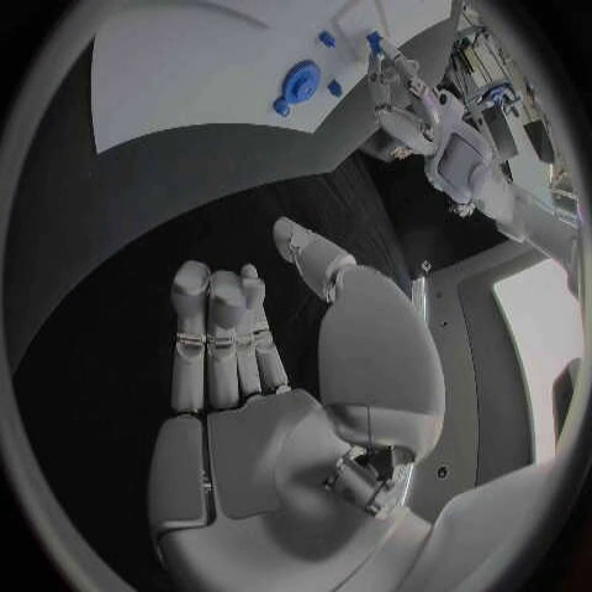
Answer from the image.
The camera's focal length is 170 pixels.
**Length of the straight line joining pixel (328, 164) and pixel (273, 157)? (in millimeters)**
402 millimeters

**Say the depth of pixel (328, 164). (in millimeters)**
616 millimeters

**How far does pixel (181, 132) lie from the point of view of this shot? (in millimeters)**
131 millimeters

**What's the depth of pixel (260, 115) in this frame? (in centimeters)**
18.7 centimeters

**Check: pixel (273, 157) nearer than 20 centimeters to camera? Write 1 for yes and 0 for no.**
0

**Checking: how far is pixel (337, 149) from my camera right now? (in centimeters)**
51.3 centimeters

